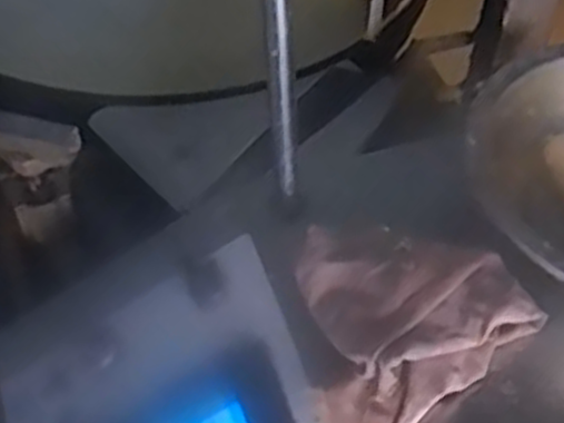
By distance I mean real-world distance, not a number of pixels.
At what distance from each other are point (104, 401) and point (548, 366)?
32.0 centimetres

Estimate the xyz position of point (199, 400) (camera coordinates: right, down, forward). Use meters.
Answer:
(-0.057, 0.132, 0.603)

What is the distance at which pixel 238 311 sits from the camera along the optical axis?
62.2 centimetres

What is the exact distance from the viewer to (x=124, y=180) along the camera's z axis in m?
0.941

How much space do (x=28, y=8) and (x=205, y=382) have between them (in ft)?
3.859

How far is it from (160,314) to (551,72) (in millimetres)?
360

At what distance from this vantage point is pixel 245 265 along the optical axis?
0.635 metres

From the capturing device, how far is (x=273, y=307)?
611mm

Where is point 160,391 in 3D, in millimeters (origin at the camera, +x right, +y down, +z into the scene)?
(-86, 128, 618)

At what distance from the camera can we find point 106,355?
0.649 meters

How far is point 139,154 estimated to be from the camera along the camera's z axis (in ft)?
3.076

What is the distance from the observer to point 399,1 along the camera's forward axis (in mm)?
1033

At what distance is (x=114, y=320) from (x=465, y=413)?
27.3 cm

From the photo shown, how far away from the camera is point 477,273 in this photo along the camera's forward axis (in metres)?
0.600

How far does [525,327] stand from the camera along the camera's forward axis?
58.0cm

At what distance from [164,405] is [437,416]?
7.59 inches

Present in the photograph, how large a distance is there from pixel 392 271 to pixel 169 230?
7.58 inches

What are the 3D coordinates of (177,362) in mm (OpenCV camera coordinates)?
(-75, 109, 624)
